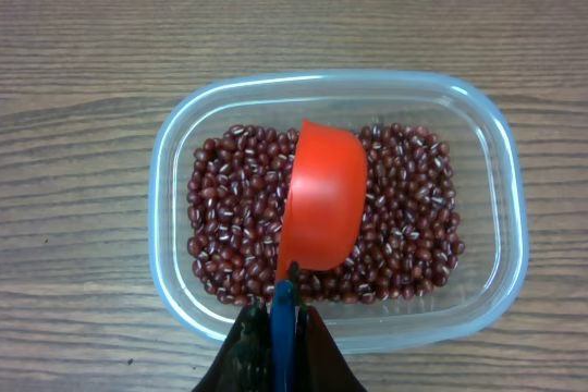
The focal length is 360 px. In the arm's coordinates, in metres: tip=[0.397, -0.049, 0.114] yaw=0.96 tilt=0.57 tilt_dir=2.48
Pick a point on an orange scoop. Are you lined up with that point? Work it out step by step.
Orange scoop: pixel (322, 212)
Where the gripper would land: (284, 280)
Error right in the image ~ 0.014 m
Error up in the image ~ 0.033 m
Image right, in the arm's axes = (cos(yaw), sin(yaw)) = (cos(0.96), sin(0.96)) = (0.574, 0.819)
Image up, in the arm's axes = (-sin(yaw), cos(yaw)) = (-0.819, 0.574)
Move = error right * image right + error up * image up = 0.014 * (0.574, 0.819) + 0.033 * (-0.819, 0.574) = (-0.019, 0.030) m
New position = tip + move = (0.397, -0.049) + (-0.019, 0.030) = (0.378, -0.019) m
Length of the move = sqrt((-0.019)**2 + 0.030**2) = 0.036 m
Lined up (within 0.02 m)? 0.036 >= 0.02, so no
